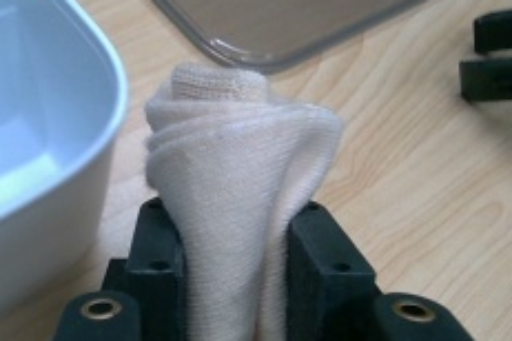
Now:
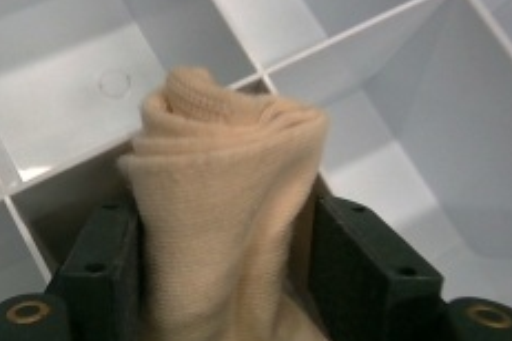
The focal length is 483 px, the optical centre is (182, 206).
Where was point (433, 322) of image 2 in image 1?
on the gripper
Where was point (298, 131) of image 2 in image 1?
moved
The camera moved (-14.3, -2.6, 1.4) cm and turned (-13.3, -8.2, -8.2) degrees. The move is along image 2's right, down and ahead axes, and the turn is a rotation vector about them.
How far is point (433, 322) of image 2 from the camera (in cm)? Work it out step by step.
In image 1: it moves with the camera, so can't triangulate
Depth: about 6.6 cm
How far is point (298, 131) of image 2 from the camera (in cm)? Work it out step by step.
In image 1: it moved, so can't triangulate
Depth: about 8.8 cm
